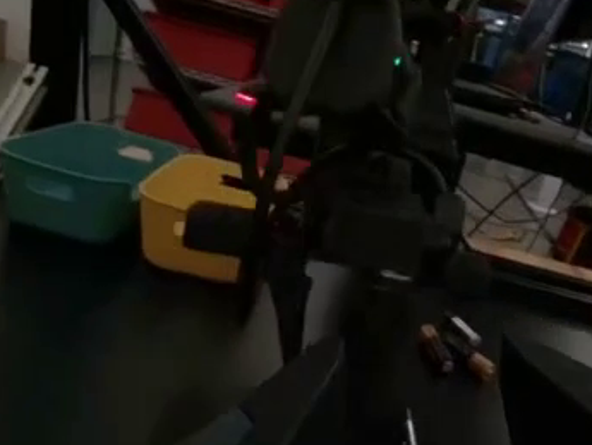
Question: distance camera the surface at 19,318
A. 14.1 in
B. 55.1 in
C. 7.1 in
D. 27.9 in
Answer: A

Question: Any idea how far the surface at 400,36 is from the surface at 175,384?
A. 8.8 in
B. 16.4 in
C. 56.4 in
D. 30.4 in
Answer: A

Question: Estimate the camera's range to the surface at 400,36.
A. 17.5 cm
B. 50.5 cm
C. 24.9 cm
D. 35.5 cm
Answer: C

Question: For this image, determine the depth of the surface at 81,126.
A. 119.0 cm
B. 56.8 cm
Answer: B

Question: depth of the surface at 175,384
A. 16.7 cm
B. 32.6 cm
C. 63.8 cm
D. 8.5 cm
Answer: B

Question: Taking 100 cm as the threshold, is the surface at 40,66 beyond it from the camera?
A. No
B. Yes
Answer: A

